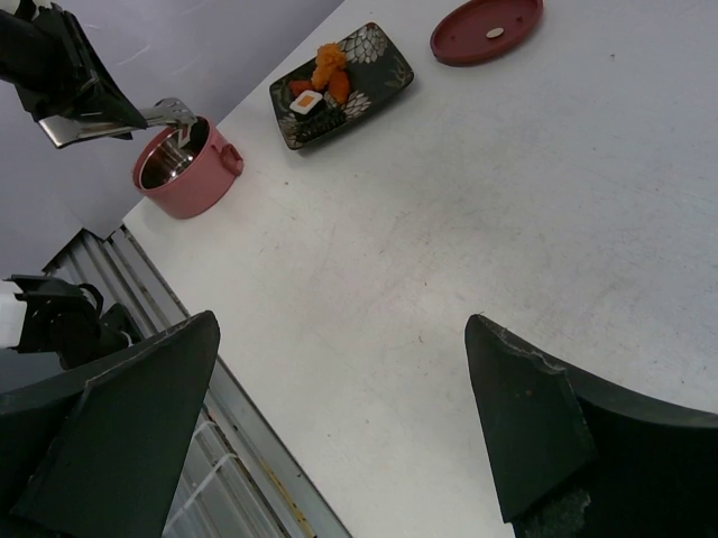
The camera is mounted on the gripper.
Prompt: Where along the depth axis is pixel (599, 335), counting from the camera?
Response: ~13 in

Prompt: What's the depth of pixel (541, 205) in this frame?
Response: ~17 in

Prompt: How far does pixel (27, 399) lie from the point of view of this shot?
Response: ~3 in

Prompt: Please tell me the depth of pixel (268, 350) as seen from the camera.
Response: ~18 in

Prompt: Can you tell if pixel (106, 204) is more than 10 in away from the camera? Write 1 for yes and 0 for no.
Response: 1

Prompt: What depth does the camera see pixel (673, 284) at?
Response: ~13 in

